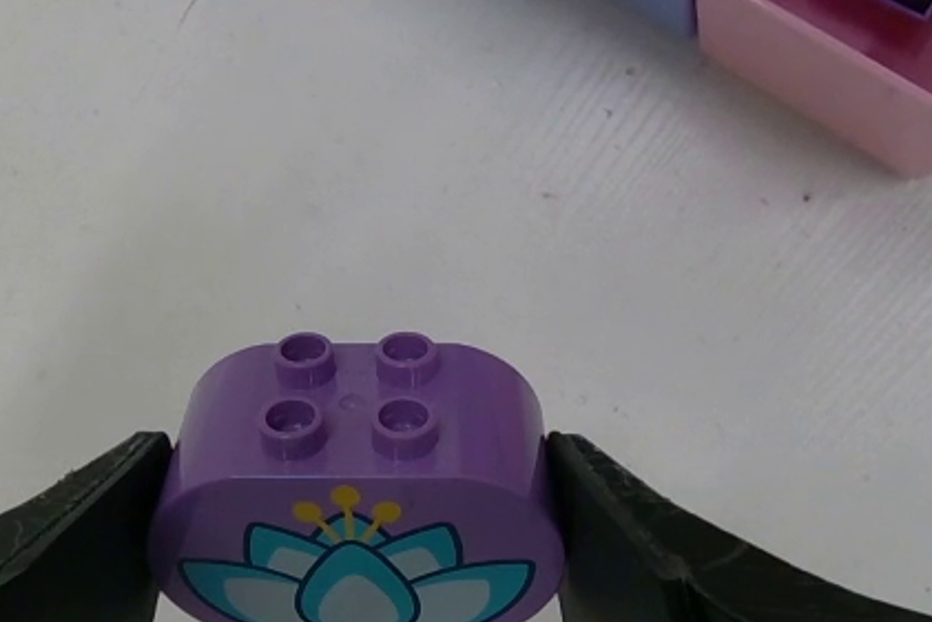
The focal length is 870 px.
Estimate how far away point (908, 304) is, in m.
0.237
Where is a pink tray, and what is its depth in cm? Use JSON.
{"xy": [910, 91], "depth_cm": 17.2}
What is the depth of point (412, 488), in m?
0.119
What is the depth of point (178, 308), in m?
0.317
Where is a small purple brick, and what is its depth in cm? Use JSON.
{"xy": [355, 494], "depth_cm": 12.0}
